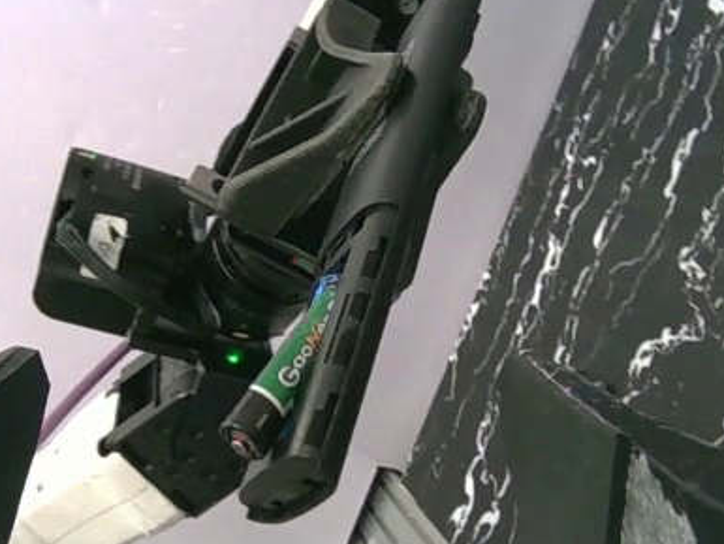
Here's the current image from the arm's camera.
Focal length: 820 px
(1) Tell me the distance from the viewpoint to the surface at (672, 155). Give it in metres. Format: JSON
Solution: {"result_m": 0.608}
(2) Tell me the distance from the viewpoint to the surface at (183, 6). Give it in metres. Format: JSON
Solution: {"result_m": 0.689}
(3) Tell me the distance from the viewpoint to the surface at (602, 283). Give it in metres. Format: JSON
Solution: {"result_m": 0.631}
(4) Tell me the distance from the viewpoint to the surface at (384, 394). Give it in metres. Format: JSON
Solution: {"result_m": 0.811}
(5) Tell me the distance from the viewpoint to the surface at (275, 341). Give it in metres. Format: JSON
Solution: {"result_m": 0.414}
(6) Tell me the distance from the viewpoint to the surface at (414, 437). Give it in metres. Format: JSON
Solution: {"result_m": 0.831}
